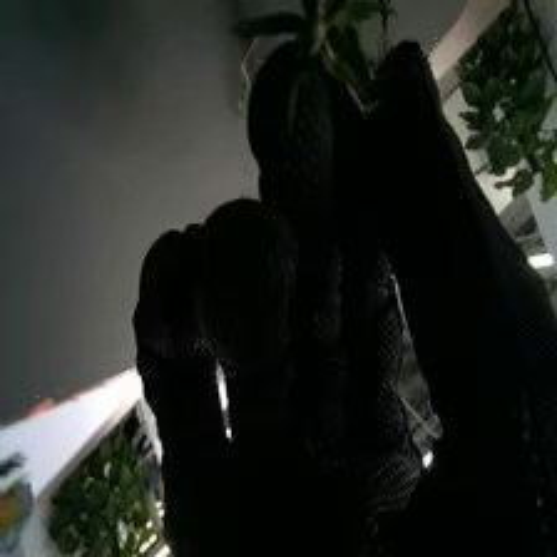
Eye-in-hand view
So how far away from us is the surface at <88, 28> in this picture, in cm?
7.6 cm
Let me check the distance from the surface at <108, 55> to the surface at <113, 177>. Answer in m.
0.037 m
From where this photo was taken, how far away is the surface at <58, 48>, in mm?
74 mm
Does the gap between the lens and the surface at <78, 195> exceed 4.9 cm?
yes
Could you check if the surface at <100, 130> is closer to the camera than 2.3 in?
no
